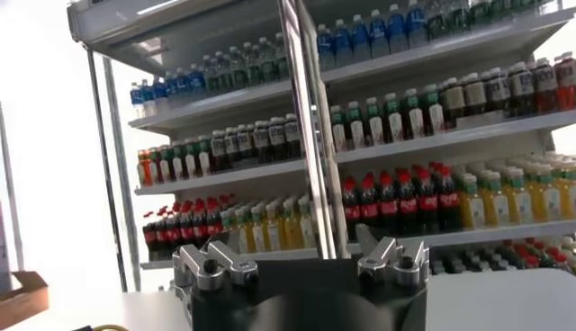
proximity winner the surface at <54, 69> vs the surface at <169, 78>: the surface at <169, 78>
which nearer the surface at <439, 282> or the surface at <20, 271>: the surface at <439, 282>
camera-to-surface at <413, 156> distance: 1.38m
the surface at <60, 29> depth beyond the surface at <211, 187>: 0.70m
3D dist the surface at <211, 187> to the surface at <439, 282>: 1.31m
